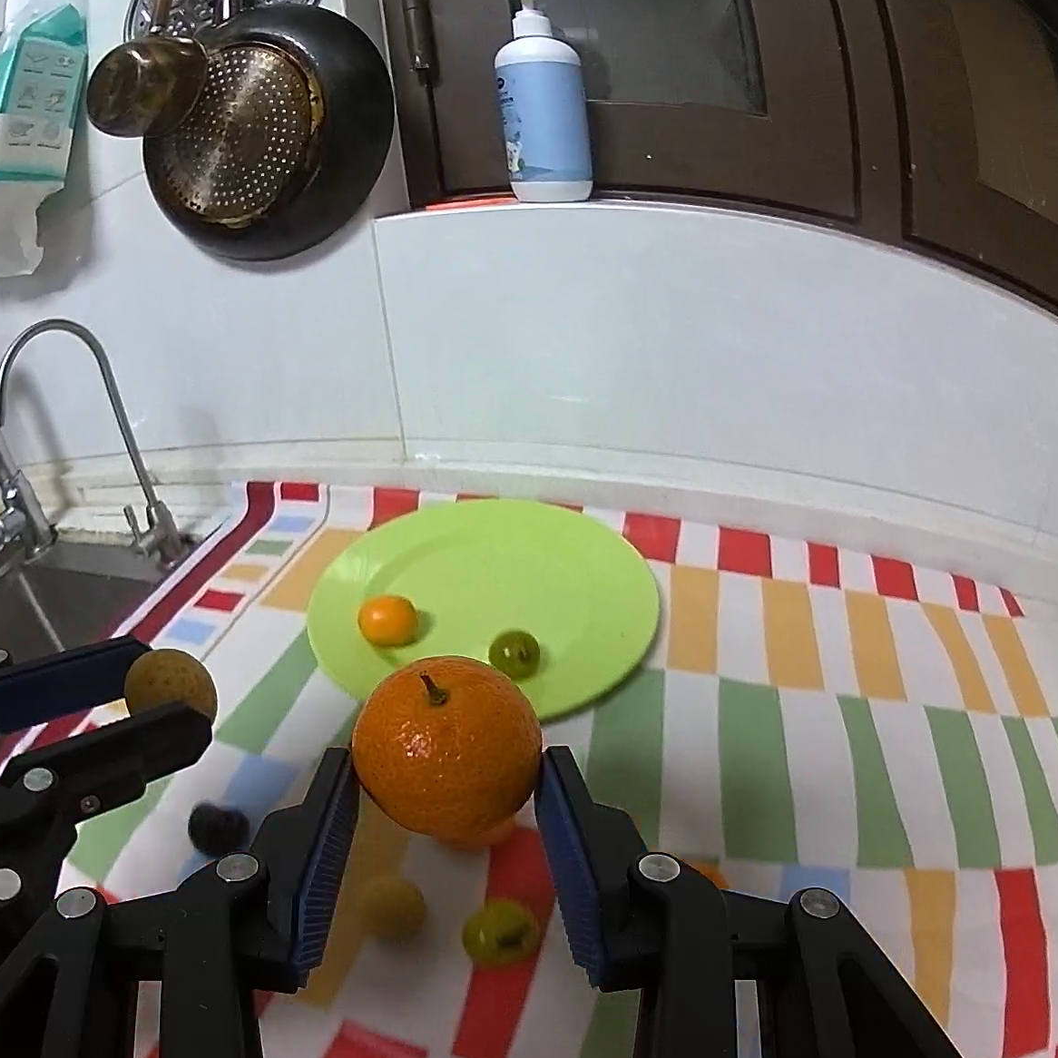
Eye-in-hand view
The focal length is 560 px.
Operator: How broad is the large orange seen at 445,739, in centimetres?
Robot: Something like 4.0cm.
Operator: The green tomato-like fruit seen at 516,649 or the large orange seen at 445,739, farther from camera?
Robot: It would be the green tomato-like fruit.
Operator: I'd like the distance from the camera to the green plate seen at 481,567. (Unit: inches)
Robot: It's 15.3in away.
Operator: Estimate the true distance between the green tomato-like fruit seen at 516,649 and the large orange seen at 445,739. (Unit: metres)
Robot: ~0.188m
